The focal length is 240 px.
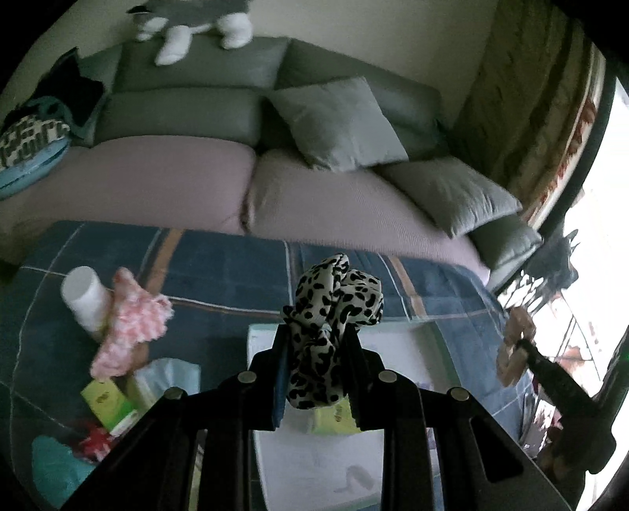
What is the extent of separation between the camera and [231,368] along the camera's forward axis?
254mm

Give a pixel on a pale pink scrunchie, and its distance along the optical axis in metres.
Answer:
[511, 354], 0.173 metres

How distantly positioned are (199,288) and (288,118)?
661 mm

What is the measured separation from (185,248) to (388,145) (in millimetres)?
730

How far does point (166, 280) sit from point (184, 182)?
0.314 m

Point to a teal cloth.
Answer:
(55, 468)

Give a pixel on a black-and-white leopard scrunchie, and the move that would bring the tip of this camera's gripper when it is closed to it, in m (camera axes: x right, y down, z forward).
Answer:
(338, 299), offset (0.013, -0.021, -0.015)

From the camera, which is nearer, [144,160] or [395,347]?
[395,347]

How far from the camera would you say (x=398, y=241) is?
1.805 ft

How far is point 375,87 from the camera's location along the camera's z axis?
0.780m

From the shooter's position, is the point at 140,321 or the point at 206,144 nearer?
the point at 140,321

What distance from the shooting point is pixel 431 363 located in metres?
0.327

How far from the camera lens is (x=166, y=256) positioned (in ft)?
1.081

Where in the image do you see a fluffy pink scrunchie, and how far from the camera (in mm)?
(134, 318), 208 mm

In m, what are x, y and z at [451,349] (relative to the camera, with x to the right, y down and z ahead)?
(0.239, 0.137, 0.352)

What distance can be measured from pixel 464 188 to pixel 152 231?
832mm

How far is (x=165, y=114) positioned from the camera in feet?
2.091

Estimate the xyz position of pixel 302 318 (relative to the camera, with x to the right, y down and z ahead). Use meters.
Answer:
(-0.005, 0.022, 0.109)

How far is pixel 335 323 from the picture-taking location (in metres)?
0.112

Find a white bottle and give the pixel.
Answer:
[85, 295]

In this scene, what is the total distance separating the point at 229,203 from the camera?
0.512 metres

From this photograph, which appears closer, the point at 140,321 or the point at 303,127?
the point at 140,321

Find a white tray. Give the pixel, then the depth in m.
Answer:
[397,342], 0.340 m
